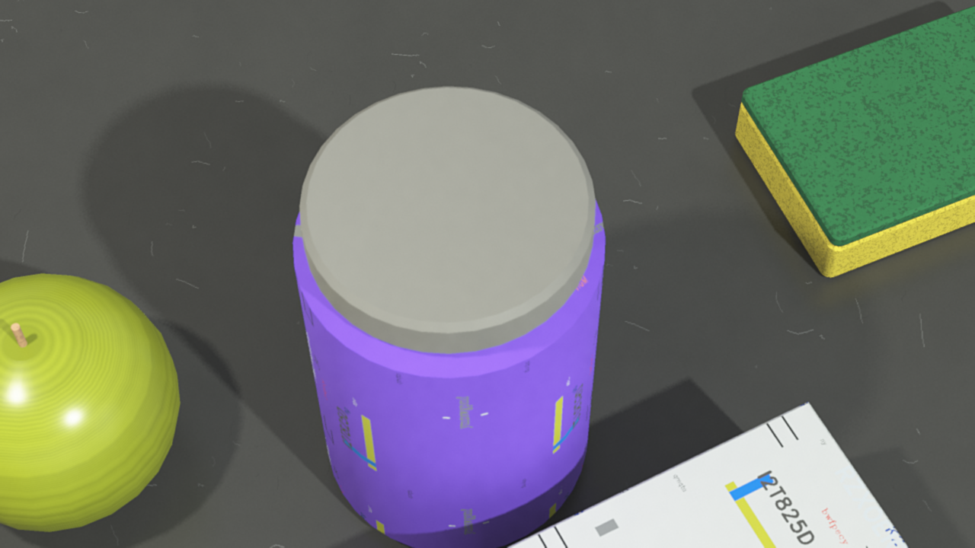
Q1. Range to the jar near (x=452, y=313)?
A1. 47.3 centimetres.

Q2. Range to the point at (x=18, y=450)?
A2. 54.3 centimetres.

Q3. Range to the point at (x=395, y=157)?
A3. 49.9 centimetres.

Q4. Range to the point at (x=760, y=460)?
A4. 55.3 centimetres.

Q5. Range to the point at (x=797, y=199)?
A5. 64.3 centimetres.

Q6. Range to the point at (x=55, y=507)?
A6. 55.6 centimetres.

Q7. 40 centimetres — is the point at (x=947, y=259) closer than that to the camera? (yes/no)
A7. No.

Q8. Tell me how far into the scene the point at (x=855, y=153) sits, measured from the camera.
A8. 64.3 centimetres.

